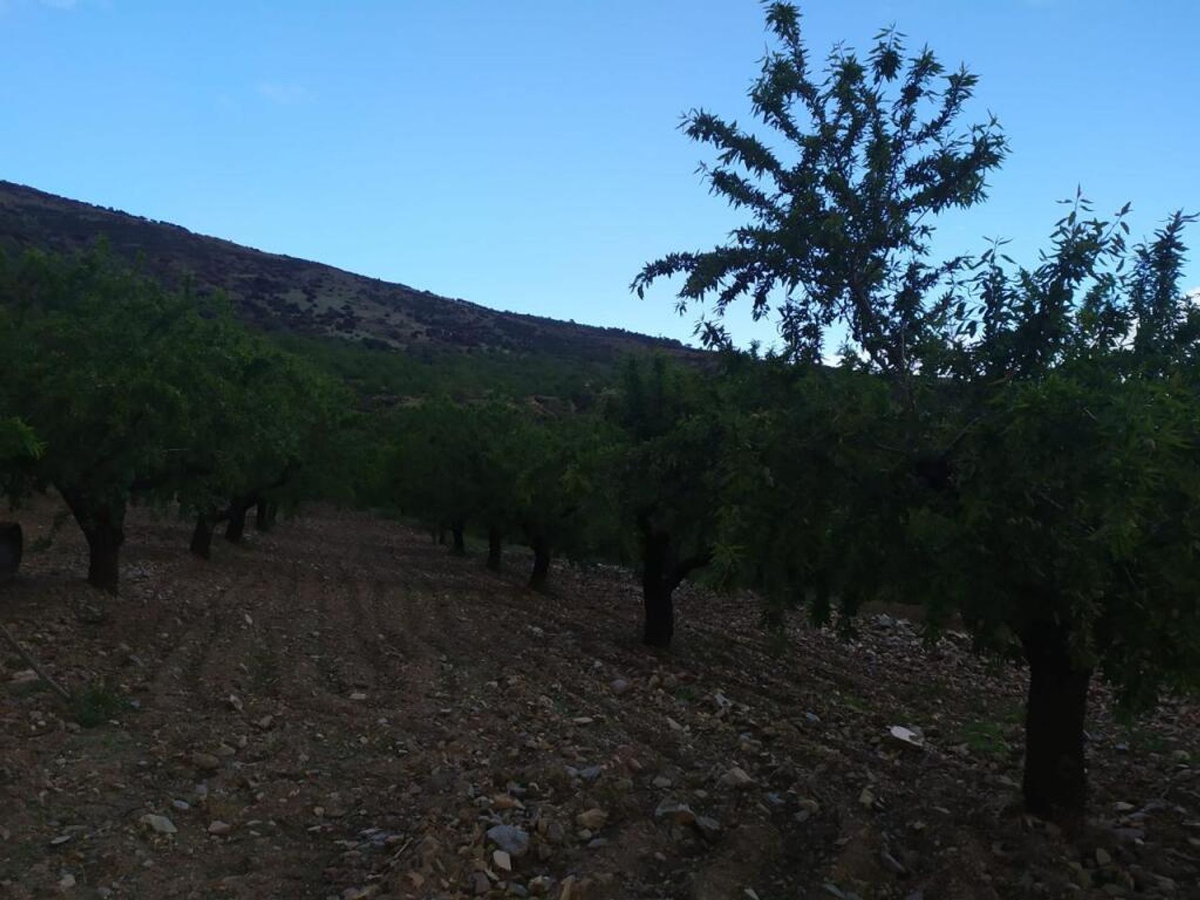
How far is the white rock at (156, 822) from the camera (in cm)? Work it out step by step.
Opposite edges: (140, 819), (176, 828)
Real span ≈ 26.7 cm
Apparent span = sqrt((176 - 140)^2 + (828 - 819)^2) = 37 px
Focal length ≈ 960 px
Depth = focal length * real span / apparent span = 960 * 26.7 / 37 = 692.8 cm
